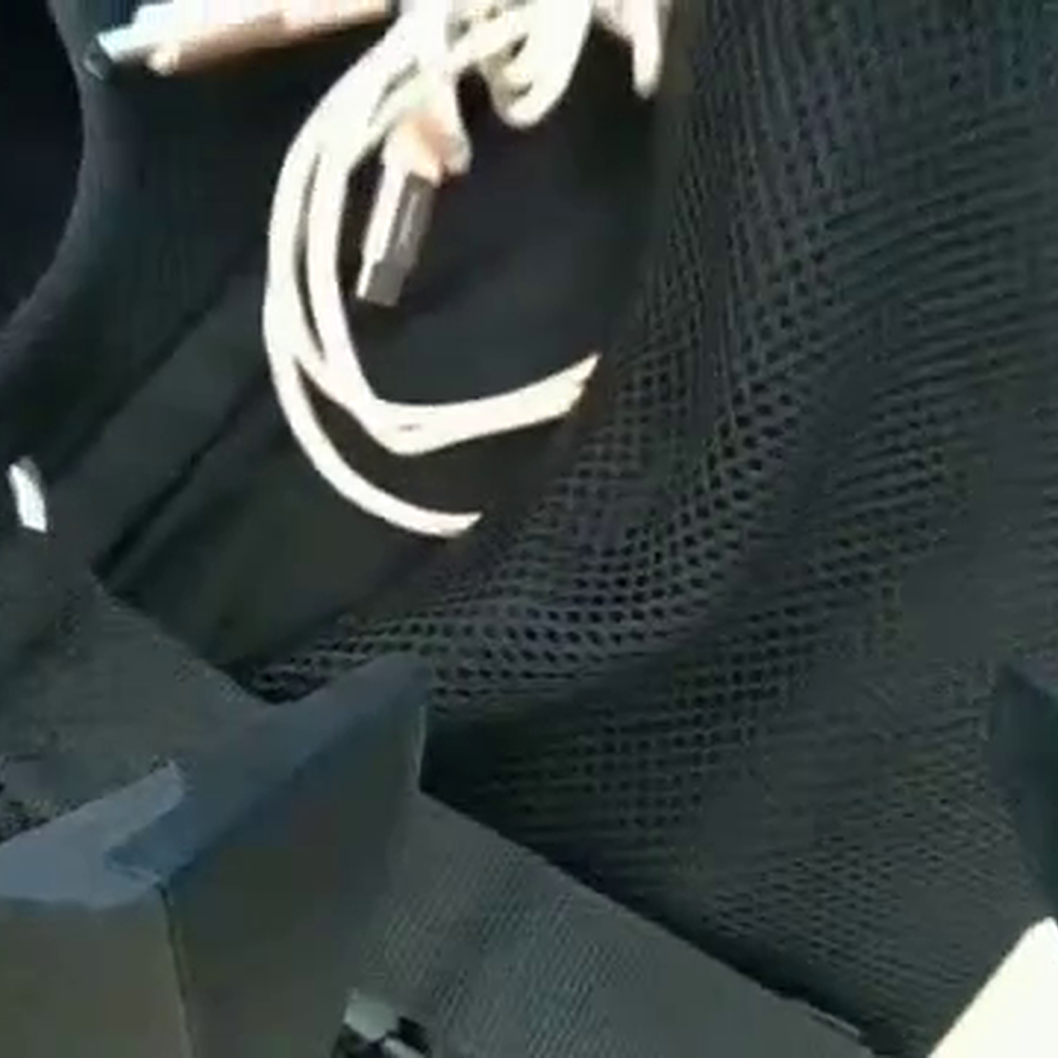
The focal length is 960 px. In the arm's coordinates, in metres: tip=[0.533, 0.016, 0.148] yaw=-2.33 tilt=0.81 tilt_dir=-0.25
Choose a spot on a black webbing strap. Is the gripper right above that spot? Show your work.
Black webbing strap: at (583, 974)
Spot straight below the gripper: (822, 745)
Offset right in the picture ~ -0.040 m
Offset up in the picture ~ -0.034 m
Picture right, in the arm's axes = (cos(yaw), sin(yaw)) = (cos(-2.33), sin(-2.33)) = (-0.688, -0.725)
Picture up, in the arm's axes = (-sin(yaw), cos(yaw)) = (0.725, -0.688)
Move = offset right * picture right + offset up * picture up = -0.040 * (-0.688, -0.725) + (-0.034) * (0.725, -0.688) = (0.003, 0.052) m
Goal = tip + move = (0.533, 0.016) + (0.003, 0.052) = (0.536, 0.068) m
Length of the move = sqrt(0.003**2 + 0.052**2) = 0.052 m
Lined up (within 0.02 m)? 0.052 >= 0.02, so no
